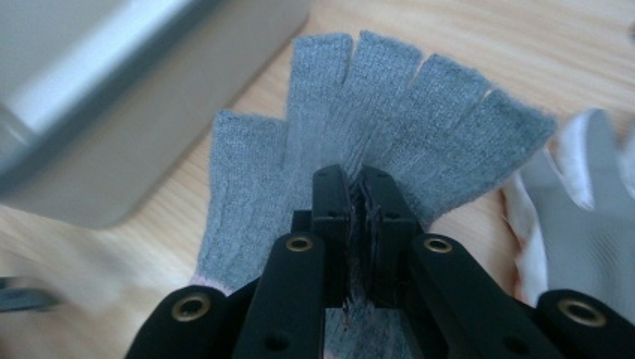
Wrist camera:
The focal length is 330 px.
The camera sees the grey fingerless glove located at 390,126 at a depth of 12 centimeters.
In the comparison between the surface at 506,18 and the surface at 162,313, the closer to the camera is the surface at 162,313.
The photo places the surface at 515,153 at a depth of 10 centimeters.
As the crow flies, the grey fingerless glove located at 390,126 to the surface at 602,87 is 20 centimeters.
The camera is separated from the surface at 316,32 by 27 centimeters.
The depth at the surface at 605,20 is 24 centimeters.
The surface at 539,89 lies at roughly 22 centimeters from the camera.
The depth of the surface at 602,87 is 22 centimeters.
